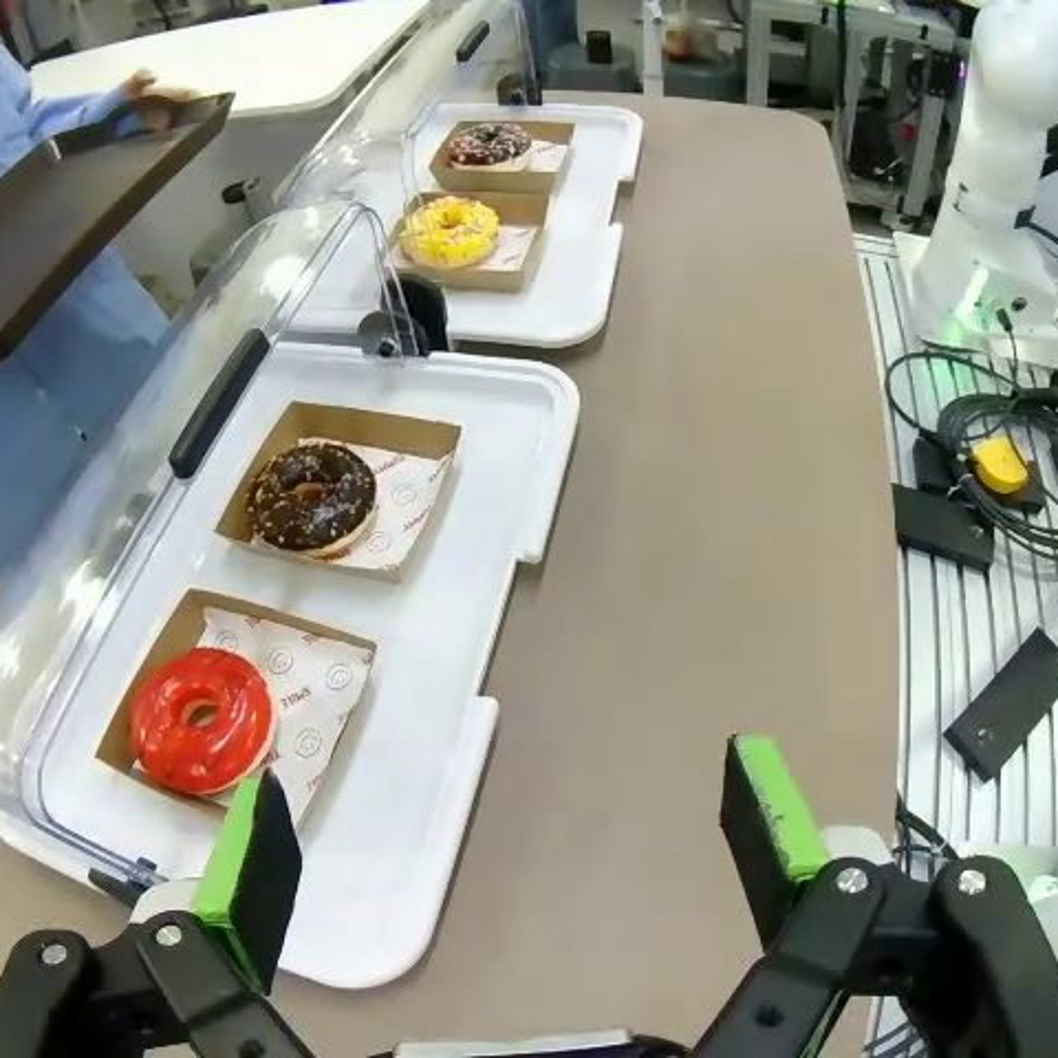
Which side border of the image, left or right, has less space between it and the chocolate donut at column 311, row 501?
[1] left [2] right
Answer:
[1]
To move the red-glazed donut at column 195, row 759 away from the middle of the image, do I slide it right or left?
[1] left [2] right
Answer:
[1]
